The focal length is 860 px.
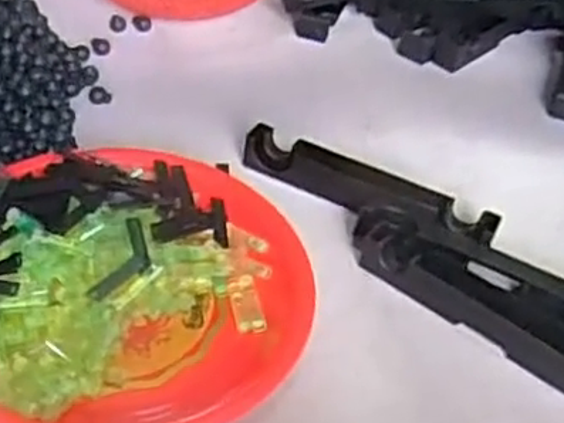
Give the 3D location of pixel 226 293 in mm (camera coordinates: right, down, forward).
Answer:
(-38, 55, 575)

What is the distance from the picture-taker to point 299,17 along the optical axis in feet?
2.829

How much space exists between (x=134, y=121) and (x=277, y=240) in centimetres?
19.5

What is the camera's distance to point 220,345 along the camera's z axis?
0.544m

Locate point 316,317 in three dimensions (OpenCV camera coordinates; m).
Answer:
(0.021, 0.069, 0.564)

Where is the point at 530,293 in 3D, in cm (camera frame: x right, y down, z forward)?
(16.4, 5.5, 59.6)

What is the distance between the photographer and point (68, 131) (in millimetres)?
690

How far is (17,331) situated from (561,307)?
351 millimetres

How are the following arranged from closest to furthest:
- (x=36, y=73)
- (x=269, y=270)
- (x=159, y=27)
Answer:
1. (x=269, y=270)
2. (x=36, y=73)
3. (x=159, y=27)

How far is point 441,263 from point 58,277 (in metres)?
0.258

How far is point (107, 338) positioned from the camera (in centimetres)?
52.0

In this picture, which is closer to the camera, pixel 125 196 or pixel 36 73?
pixel 125 196

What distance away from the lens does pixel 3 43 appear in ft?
2.368

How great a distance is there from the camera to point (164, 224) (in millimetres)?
589

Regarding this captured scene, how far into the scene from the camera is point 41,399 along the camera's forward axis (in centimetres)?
47.5

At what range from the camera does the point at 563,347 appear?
565mm

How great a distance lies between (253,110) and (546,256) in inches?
10.74

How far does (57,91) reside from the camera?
0.720 metres

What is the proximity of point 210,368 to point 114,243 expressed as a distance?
0.111 metres

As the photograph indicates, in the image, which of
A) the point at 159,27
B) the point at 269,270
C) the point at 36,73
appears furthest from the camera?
the point at 159,27

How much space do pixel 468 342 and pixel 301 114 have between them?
0.275 meters

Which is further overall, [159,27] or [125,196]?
[159,27]
